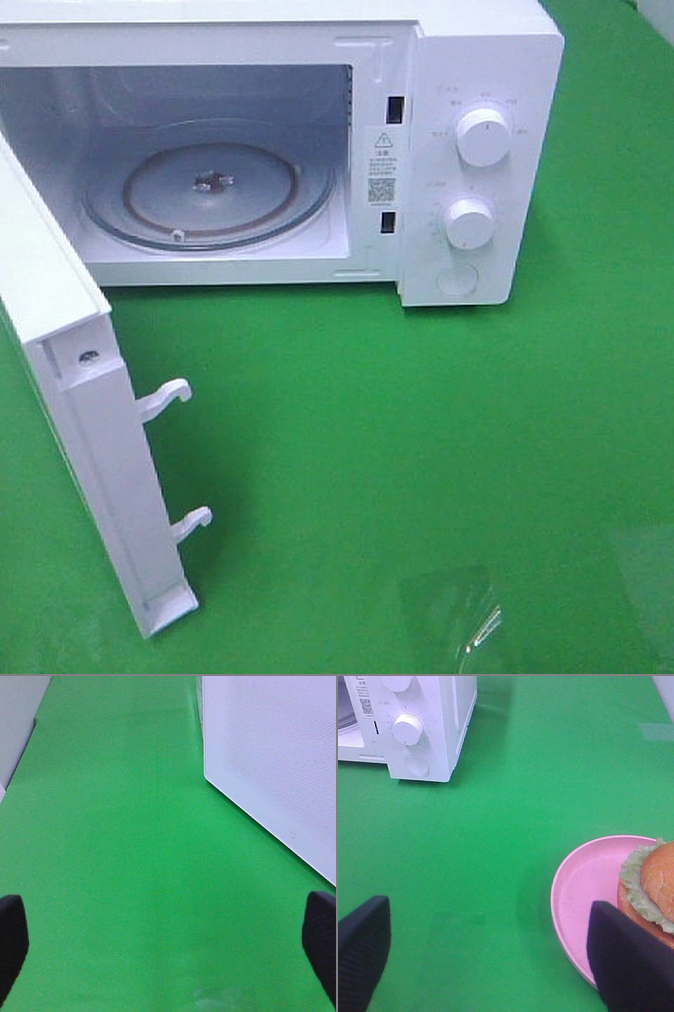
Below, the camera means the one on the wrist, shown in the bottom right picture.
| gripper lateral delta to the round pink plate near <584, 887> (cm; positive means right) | +11.5 |
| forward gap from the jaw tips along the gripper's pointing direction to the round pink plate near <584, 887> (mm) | 265 |
